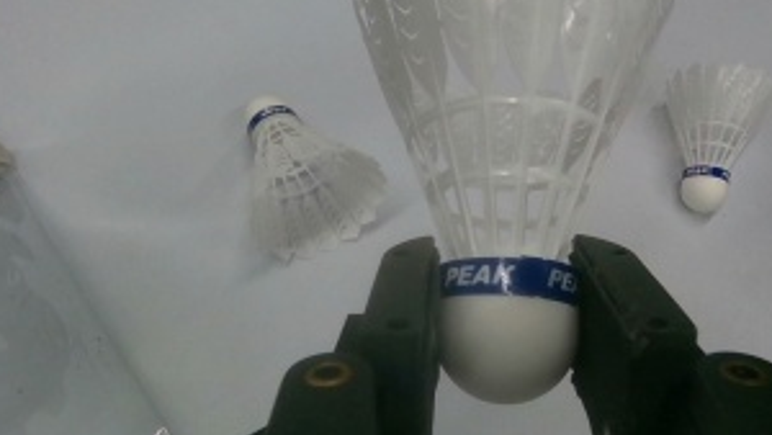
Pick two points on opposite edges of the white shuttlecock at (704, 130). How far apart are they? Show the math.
Actual size ≈ 4.6 cm
Opposite edges: (669, 114), (744, 148)
Size in the image = √((744 − 669)² + (148 − 114)²) = 82 px
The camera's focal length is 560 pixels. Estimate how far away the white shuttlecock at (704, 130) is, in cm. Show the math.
Depth = focal length × actual size / size in the image = 560 × 4.6 / 82 = 31.4 cm
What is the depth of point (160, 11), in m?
0.30
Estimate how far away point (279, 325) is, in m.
0.25
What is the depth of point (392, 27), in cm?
8.1
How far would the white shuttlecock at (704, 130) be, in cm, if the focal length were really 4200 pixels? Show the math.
Depth = focal length × actual size / size in the image = 4200 × 4.6 / 82 = 235.6 cm
